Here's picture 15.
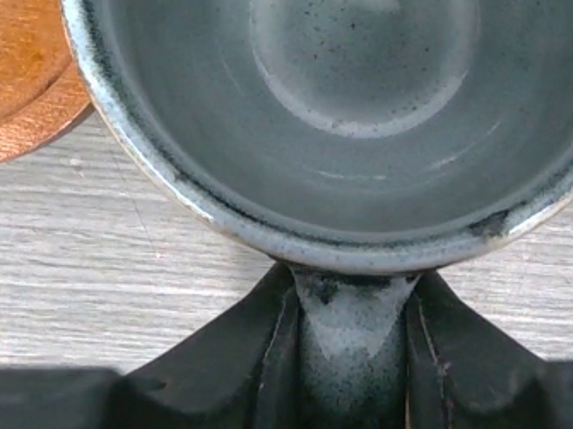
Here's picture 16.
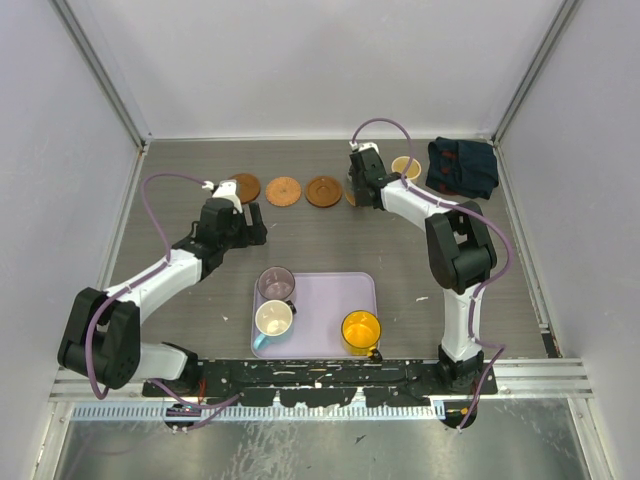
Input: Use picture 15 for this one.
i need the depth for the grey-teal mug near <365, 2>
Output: 0.127 m, roughly.
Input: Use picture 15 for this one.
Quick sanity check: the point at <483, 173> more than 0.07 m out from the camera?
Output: Yes.
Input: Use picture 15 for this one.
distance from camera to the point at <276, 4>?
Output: It's roughly 0.128 m from the lens.
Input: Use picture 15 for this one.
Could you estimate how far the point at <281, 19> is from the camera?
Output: Somewhere near 0.128 m.
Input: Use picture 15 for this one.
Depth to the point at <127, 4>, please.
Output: It's roughly 0.096 m from the lens.
